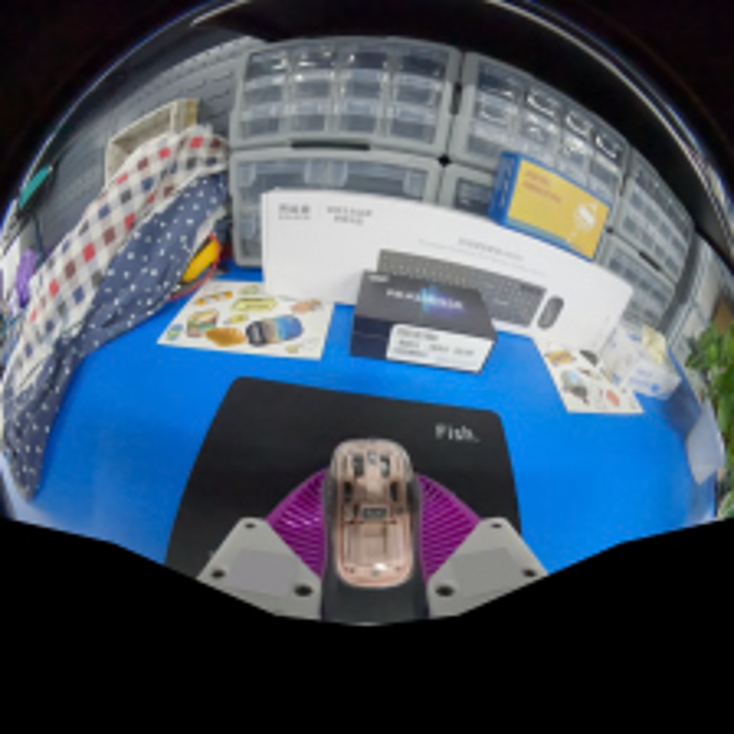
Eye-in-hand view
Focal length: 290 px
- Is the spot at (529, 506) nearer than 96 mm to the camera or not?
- No
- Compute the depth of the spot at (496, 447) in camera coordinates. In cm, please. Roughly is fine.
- 23 cm
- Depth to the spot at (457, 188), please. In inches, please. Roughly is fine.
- 12 in
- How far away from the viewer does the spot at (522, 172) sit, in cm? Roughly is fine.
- 22 cm
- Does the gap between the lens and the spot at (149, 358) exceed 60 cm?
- No
